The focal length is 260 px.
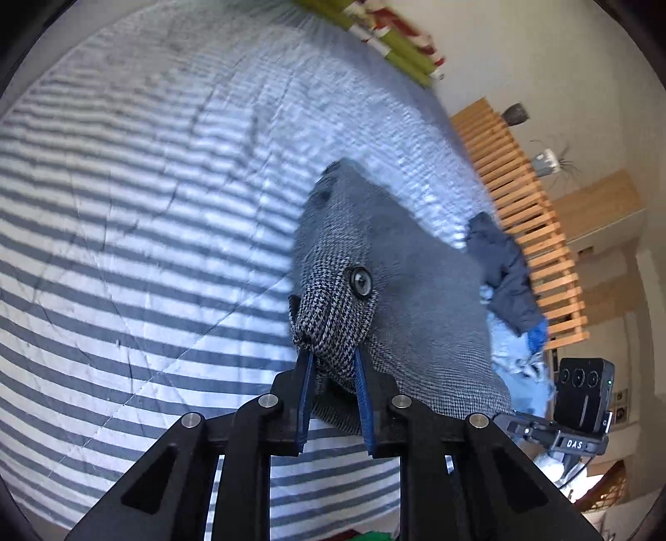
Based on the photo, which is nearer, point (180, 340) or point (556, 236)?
point (180, 340)

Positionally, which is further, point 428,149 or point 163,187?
point 428,149

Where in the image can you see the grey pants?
[400,300]

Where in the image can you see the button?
(361, 282)

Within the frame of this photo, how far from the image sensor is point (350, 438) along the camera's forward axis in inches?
9.85

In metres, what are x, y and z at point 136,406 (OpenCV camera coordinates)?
(-0.164, 0.103, 0.143)

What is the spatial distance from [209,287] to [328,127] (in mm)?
350

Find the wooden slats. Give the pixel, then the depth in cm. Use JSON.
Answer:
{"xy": [537, 233], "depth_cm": 88.3}

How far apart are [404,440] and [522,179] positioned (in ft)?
4.504

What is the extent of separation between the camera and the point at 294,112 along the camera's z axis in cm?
36.5

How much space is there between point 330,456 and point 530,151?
1742 mm

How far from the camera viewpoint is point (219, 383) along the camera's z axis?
19.5cm

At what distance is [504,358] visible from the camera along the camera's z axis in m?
0.488

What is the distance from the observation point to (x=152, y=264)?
0.615ft

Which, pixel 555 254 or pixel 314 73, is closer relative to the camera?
pixel 314 73

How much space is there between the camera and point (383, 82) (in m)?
0.713

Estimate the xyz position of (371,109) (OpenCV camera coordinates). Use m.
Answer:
(0.084, -0.422, 0.537)

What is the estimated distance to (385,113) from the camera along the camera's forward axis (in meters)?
0.574

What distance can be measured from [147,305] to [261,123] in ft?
0.936

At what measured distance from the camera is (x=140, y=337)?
164 millimetres

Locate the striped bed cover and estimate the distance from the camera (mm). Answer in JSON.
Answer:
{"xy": [145, 250], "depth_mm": 185}

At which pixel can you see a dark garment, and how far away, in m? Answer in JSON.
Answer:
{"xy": [504, 275], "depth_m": 0.566}
